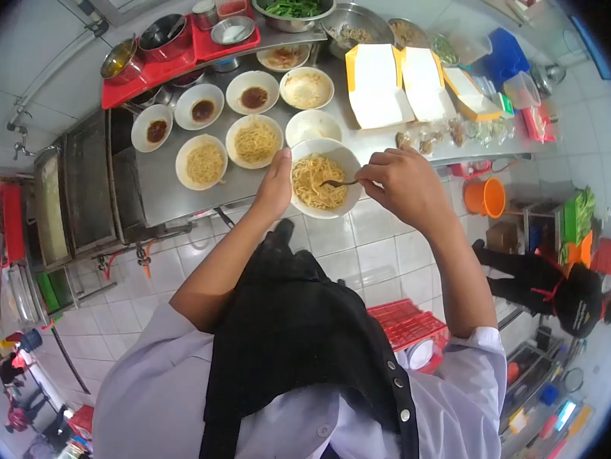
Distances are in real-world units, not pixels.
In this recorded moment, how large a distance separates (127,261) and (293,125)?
1684mm

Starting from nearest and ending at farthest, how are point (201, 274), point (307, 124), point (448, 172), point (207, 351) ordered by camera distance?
point (207, 351) < point (201, 274) < point (307, 124) < point (448, 172)

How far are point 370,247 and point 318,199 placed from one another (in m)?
1.25

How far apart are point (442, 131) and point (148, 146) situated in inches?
38.21

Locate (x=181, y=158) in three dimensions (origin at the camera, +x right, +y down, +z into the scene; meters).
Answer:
(-0.349, -0.206, 0.580)

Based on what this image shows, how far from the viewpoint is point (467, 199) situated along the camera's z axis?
5.314 ft

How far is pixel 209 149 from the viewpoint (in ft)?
1.95

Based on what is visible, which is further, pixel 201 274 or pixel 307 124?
pixel 307 124

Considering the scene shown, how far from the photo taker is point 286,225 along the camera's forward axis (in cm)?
153.6

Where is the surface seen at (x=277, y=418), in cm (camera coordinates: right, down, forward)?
(-2.2, 16.4, 15.5)

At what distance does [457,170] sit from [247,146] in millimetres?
1702

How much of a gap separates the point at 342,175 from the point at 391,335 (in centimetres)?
112.6

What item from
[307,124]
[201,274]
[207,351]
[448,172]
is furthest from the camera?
[448,172]

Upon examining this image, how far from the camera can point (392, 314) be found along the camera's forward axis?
1.39 metres

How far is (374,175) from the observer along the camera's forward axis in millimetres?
322

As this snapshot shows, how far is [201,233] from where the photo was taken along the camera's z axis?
4.979ft

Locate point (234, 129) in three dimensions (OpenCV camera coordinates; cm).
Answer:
(-19.1, -27.8, 58.8)

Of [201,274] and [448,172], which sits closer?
[201,274]

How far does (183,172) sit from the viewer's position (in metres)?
0.59

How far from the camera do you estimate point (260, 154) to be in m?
0.62

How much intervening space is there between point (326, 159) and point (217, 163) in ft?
1.08

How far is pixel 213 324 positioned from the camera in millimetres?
301
